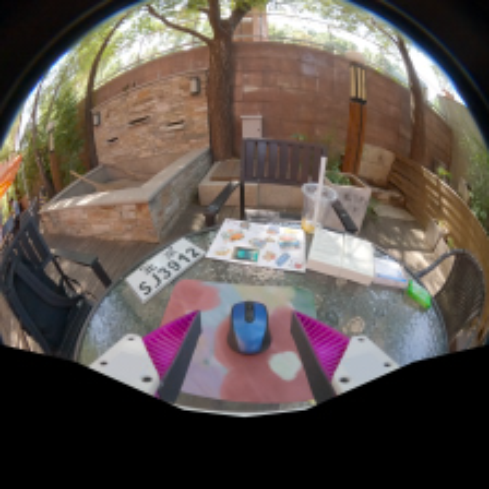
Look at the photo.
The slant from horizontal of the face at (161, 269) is 1°.
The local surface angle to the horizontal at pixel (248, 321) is 13°.
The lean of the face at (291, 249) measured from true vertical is 88°.
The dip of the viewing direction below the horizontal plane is 40°.
